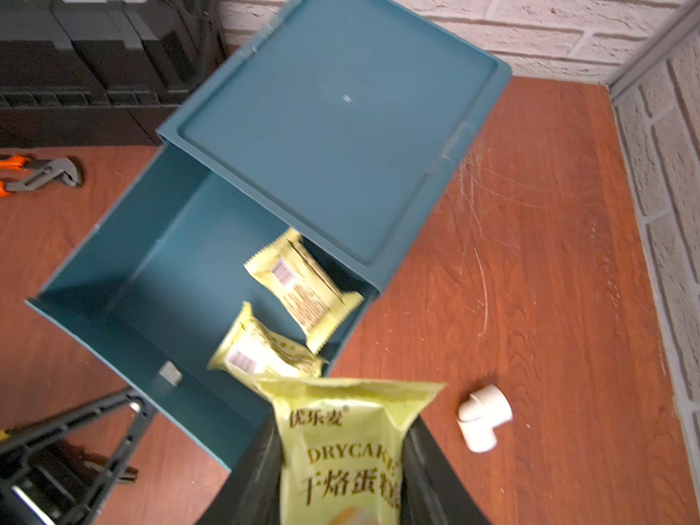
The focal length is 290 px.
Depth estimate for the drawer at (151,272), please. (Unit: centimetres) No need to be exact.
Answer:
Somewhere near 26 cm.
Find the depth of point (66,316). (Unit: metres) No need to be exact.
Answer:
0.20 m from the camera.
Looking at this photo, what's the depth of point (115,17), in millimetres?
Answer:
Estimated at 293 mm.
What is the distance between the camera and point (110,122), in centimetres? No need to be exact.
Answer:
Point (110,122) sits about 38 cm away.
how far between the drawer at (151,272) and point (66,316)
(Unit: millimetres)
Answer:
66 mm or so.
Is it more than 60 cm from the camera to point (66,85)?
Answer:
No.
